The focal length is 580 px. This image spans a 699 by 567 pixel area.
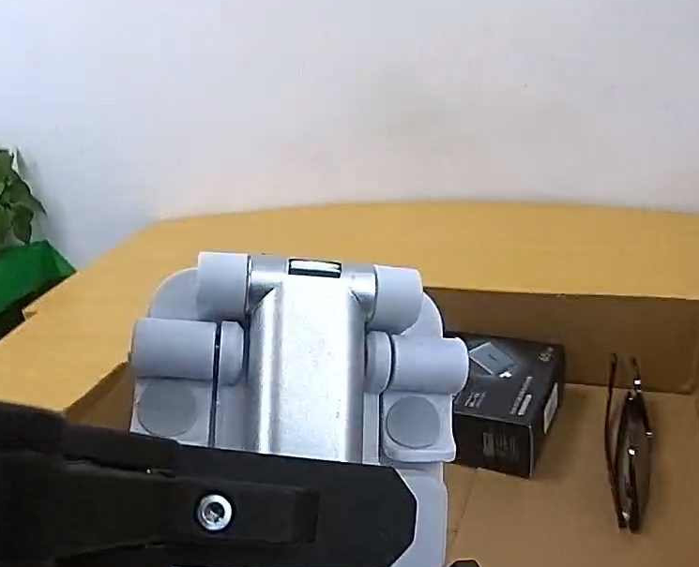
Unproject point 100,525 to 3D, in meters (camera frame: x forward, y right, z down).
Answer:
(0.055, -0.028, 0.026)

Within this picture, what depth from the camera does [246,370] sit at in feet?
0.36

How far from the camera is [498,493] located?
1.145ft

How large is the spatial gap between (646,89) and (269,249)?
2.102 feet

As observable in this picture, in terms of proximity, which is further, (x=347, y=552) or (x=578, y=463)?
(x=578, y=463)

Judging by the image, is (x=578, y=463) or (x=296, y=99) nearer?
(x=578, y=463)

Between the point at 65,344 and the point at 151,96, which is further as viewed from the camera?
the point at 151,96

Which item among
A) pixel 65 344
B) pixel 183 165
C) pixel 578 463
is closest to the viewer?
pixel 578 463

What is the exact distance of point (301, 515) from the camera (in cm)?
8.0

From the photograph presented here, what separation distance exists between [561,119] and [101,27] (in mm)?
863

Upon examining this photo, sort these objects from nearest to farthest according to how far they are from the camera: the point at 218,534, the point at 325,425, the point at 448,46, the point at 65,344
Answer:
the point at 218,534 < the point at 325,425 < the point at 65,344 < the point at 448,46

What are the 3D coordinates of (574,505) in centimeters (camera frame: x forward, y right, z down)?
(32.8, 14.8, 13.4)

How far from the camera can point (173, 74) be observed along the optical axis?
101.7 cm

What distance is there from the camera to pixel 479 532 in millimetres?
321

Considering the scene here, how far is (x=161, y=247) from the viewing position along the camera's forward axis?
0.99 m

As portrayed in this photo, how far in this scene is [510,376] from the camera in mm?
384

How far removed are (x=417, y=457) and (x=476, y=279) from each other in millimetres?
566

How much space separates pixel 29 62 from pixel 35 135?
0.18 metres

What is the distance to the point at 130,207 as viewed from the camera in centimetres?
118.9

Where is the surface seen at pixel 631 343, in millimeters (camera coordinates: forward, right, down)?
(411, 221, 36)

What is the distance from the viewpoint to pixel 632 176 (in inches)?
33.06

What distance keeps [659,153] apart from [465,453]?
2.255 feet
